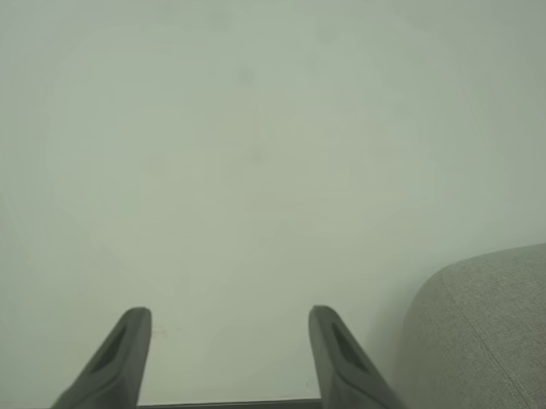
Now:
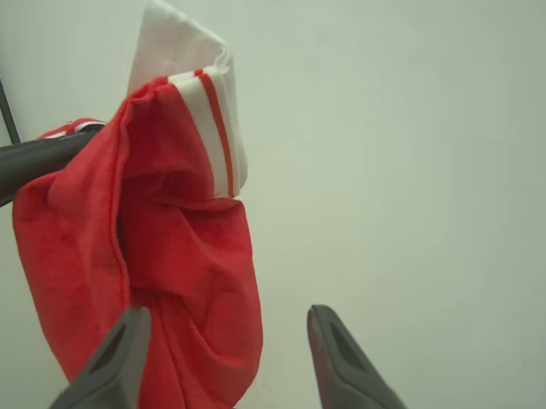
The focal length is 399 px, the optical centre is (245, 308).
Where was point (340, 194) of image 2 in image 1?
[117, 149]
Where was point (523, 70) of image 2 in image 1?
[260, 20]
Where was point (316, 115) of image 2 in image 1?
[75, 63]
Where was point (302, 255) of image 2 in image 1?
[92, 217]
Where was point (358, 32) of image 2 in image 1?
out of view
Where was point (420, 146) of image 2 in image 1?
[184, 96]
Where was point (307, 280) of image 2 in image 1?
[103, 244]
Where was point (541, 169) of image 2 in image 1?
[289, 117]
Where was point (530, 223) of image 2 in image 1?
[288, 168]
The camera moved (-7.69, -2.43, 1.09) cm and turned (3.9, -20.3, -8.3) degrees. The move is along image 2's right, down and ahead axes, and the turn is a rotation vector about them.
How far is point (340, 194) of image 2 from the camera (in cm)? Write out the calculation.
In image 1: (117, 149)
Lens distortion: small
With the camera's turn undone = (117, 149) rotated by (-3.9, 20.3, 8.3) degrees = (284, 179)
Disparity in x = 284 - 340 = -56 px
Pixels from centre = 284 - 245 = 39 px
Depth = (focal length * move right - pixels from centre * move ahead) / disparity = (399 * (-7.69) - 39 * 1.09) / (-56) = (-3068.31 - 42.51) / (-56) = -3110.82 / (-56) = 55.6 cm
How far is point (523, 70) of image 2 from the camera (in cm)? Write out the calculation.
In image 1: (260, 20)
Lens distortion: too large to triangulate
Depth by eye: about 40.3 cm
